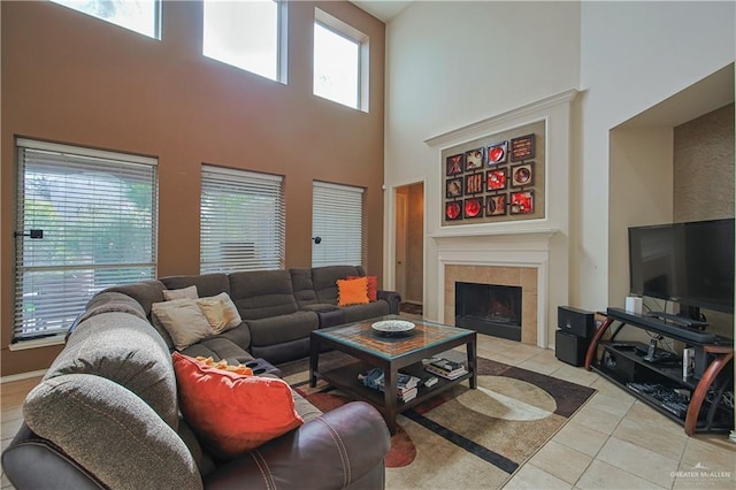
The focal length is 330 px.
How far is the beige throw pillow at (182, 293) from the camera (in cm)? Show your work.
Endpoints: (164, 296), (197, 292)
Actual span ≈ 32.3 cm
Span in pixels = √((197 - 164)² + (296 - 292)²) = 33 px
Depth = focal length × actual span / span in pixels = 330 × 32.3 / 33 = 323.0 cm
